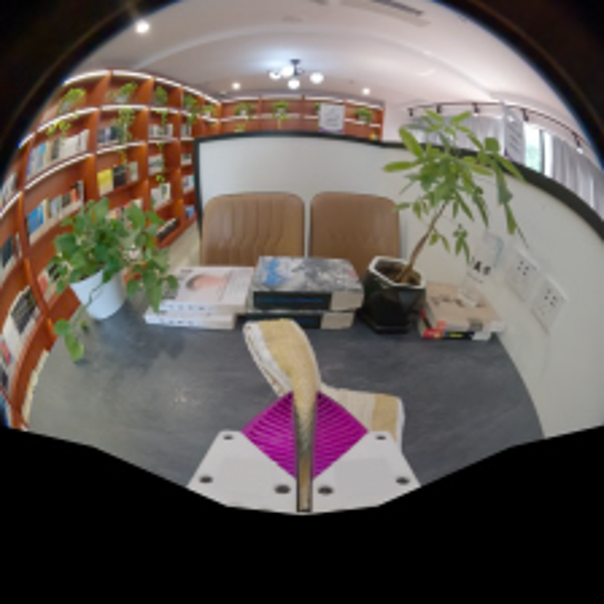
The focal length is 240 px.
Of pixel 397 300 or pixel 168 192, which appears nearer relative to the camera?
pixel 397 300

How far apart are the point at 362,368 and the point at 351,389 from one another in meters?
0.05

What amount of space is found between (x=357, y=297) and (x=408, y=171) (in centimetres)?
87.3

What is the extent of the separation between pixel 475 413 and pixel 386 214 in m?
0.88

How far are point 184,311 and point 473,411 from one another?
0.58m

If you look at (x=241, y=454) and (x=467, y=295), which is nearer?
(x=241, y=454)

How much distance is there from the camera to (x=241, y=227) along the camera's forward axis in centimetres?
87.1

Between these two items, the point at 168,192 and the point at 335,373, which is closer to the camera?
the point at 335,373

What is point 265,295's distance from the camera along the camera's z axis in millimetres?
416

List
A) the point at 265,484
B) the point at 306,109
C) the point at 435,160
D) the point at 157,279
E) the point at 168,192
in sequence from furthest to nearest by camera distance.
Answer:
the point at 306,109
the point at 168,192
the point at 157,279
the point at 435,160
the point at 265,484

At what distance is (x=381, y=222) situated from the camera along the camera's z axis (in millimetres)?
952

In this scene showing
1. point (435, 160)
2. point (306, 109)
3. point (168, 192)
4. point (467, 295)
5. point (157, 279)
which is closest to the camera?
point (435, 160)

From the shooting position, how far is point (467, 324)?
41.9 centimetres

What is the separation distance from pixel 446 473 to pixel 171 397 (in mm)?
442

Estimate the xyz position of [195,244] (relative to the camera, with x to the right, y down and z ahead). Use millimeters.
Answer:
(-1355, -726, 2715)

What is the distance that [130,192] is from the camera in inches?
69.41

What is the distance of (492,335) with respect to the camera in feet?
1.49

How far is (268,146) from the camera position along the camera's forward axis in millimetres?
1140

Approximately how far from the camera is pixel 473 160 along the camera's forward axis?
325 mm

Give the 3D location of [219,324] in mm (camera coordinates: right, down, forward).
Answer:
(-162, 46, 441)

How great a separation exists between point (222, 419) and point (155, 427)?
115 mm

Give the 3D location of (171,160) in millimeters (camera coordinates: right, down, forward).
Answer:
(-1724, -1849, 2310)

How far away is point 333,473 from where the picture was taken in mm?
71
